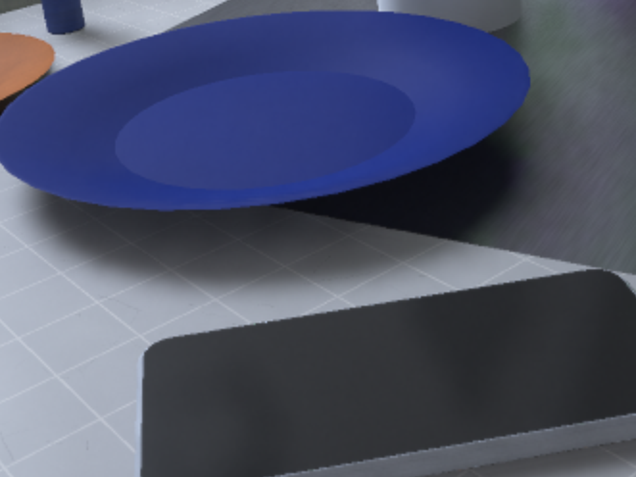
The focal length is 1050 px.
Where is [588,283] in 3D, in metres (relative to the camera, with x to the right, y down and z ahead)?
(0.088, 0.014, 0.347)

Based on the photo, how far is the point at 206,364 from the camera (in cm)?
32.9

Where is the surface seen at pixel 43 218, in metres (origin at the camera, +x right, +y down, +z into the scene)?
(-0.118, -0.009, 0.451)

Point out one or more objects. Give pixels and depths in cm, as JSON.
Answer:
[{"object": "phone", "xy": [406, 391], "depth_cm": 30.7}, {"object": "plate", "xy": [260, 110], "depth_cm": 52.5}]

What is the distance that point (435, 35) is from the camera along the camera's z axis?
21.99 inches

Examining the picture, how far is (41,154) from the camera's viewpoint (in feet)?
1.549

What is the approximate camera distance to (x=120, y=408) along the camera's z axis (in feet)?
1.075

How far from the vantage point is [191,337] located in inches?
13.51

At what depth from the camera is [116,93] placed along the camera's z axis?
0.552 m

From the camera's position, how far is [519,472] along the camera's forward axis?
28.6 cm

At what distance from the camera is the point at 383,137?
47.9 cm
